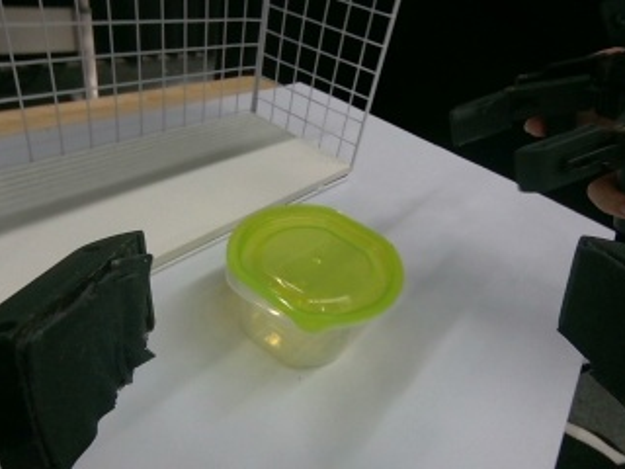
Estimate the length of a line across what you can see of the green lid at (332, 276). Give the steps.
Physical size: about 9.9 cm
Edge pixels: (250, 217), (381, 311)
Size in the image = sqrt((381 - 250)^2 + (311 - 217)^2) = 161 px
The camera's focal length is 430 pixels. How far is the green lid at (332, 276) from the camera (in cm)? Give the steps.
Distance from the camera = focal length * physical size / size in the image = 430 * 9.9 / 161 = 26.4 cm
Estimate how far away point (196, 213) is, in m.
0.340
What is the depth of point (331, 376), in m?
0.261
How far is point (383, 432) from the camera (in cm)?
23.9
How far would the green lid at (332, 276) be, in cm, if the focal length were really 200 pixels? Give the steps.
Distance from the camera = focal length * physical size / size in the image = 200 * 9.9 / 161 = 12.3 cm
